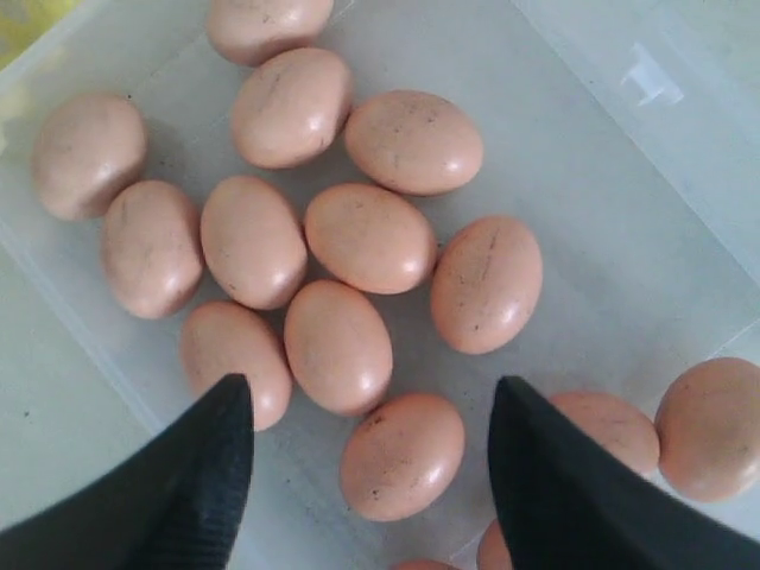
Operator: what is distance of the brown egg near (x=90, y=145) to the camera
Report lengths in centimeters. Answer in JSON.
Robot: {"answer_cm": 25.7}
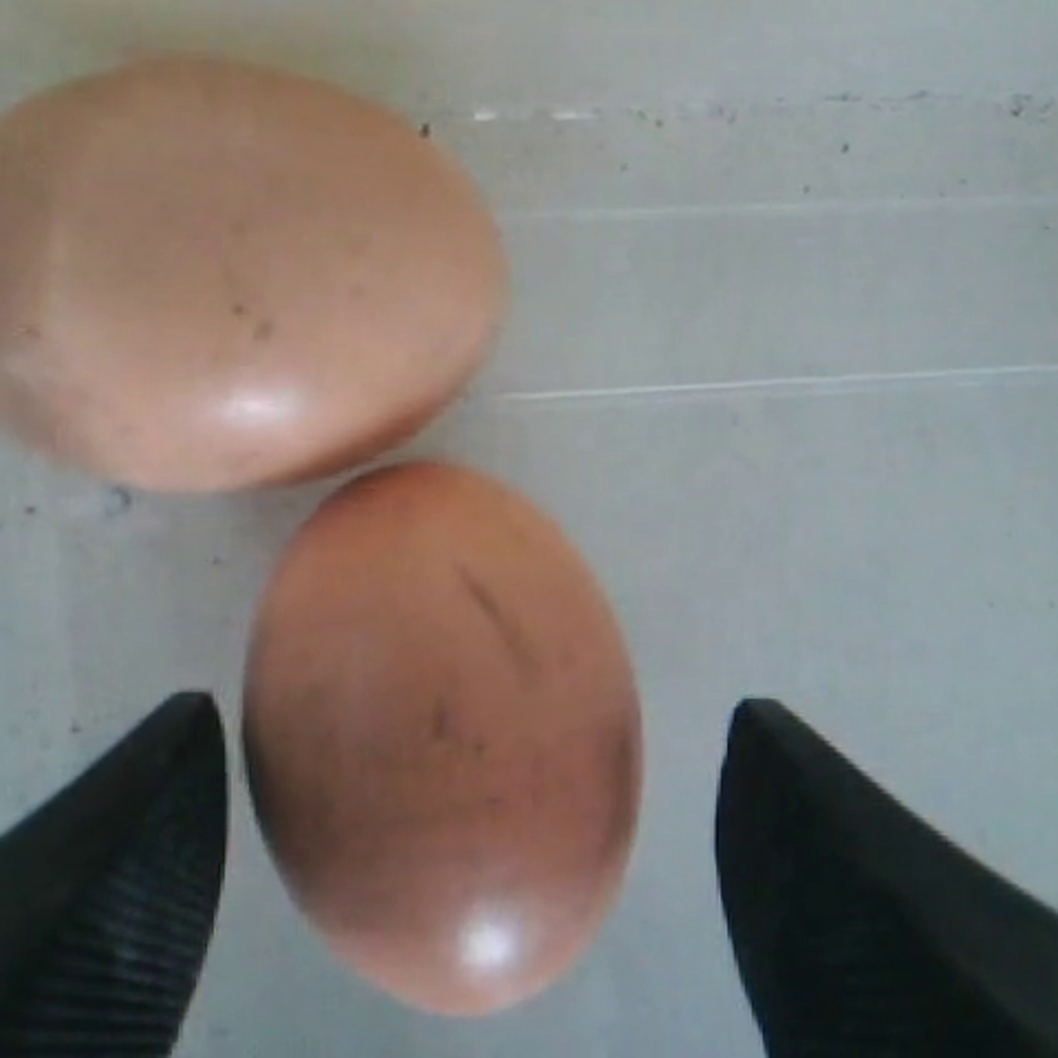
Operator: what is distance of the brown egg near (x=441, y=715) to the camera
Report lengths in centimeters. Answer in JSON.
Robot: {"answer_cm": 10.6}
